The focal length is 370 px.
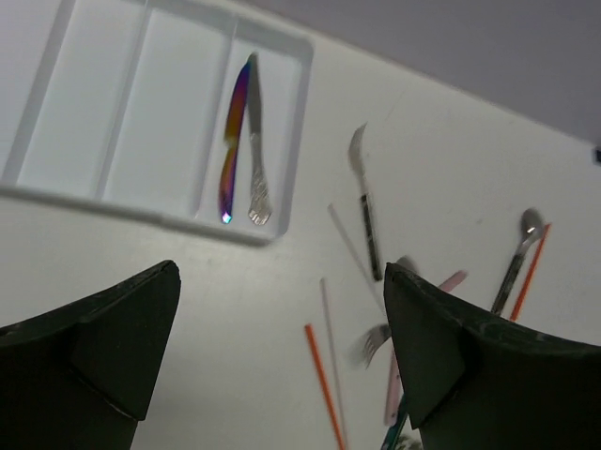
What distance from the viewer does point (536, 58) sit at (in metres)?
0.511

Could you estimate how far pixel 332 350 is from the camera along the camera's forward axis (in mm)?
442

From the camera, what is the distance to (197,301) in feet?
1.325

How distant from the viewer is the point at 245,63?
475 millimetres

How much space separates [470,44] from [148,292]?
21.97 inches

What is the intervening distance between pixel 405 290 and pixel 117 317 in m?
0.087

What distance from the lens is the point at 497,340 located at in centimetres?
7.0

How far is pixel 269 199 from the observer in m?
0.450

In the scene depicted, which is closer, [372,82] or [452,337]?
[452,337]

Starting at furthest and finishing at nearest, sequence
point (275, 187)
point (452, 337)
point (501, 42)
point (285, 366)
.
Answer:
1. point (501, 42)
2. point (275, 187)
3. point (285, 366)
4. point (452, 337)

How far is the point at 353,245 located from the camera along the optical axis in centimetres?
48.0

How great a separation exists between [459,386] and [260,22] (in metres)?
0.476

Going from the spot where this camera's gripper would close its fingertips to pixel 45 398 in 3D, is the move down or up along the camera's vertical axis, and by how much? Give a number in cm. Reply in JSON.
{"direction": "down", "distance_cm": 1.7}

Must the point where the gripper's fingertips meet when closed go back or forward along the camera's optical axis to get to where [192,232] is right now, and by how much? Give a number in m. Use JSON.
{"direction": "forward", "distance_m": 0.266}

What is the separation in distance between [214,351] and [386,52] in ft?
1.565

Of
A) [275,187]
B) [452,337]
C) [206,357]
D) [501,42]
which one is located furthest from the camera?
[501,42]

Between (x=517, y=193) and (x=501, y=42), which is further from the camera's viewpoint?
(x=517, y=193)

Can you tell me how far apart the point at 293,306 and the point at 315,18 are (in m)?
0.388

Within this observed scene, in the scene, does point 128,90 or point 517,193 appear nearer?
point 128,90

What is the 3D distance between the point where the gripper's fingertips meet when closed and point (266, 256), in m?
0.291

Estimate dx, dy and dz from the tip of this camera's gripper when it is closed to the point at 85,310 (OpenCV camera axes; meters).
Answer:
(-0.047, 0.004, -0.057)

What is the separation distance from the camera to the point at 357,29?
51.0 cm

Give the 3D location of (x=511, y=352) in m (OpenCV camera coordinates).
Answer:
(0.036, 0.021, 0.061)

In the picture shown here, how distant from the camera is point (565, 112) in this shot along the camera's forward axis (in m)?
0.611

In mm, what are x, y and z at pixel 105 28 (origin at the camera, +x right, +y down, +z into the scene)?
(-218, -233, 424)

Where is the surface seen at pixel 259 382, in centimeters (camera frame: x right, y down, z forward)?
(-3.8, 17.2, 40.9)

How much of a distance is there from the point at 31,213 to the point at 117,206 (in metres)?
0.082
